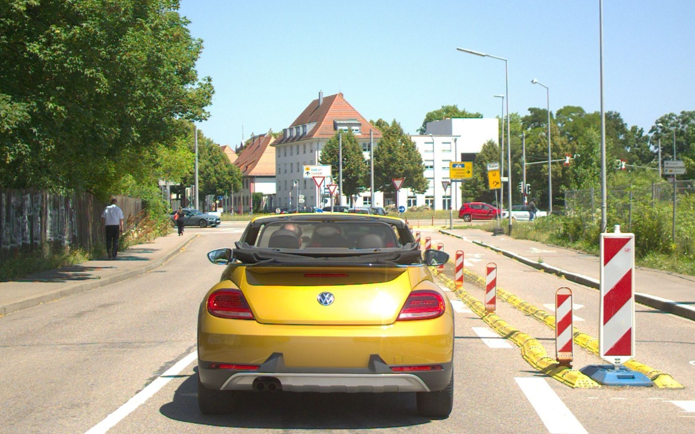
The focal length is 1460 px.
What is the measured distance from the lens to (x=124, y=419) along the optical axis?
33.8 ft

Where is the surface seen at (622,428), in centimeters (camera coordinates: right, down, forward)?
(192, 147, 1021)

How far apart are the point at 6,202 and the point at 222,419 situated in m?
23.9

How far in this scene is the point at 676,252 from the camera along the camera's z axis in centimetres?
3500

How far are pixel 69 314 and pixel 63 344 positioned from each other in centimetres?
534

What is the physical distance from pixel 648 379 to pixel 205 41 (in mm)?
31335

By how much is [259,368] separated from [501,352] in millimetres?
6873

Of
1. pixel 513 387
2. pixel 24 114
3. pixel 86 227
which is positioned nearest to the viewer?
pixel 513 387

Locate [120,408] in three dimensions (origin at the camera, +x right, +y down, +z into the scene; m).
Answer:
(-1.70, 1.42, 10.90)

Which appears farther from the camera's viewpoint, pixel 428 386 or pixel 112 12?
pixel 112 12

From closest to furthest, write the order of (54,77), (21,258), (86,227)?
(54,77) → (21,258) → (86,227)

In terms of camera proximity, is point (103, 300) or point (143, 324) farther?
point (103, 300)

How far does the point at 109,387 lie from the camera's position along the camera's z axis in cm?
1225

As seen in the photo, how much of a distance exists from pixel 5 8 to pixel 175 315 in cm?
851

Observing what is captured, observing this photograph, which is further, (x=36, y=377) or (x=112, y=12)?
(x=112, y=12)

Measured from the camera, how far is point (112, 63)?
29588 mm

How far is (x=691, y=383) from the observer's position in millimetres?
12778

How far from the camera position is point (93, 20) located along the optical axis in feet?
96.4

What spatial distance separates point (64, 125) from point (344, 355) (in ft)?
66.1

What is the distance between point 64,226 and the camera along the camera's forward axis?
38.5 meters

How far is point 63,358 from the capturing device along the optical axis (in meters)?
14.9

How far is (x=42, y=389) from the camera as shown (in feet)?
40.0

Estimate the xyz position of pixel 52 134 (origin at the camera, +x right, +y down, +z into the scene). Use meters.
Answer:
(-5.67, -1.58, 28.00)
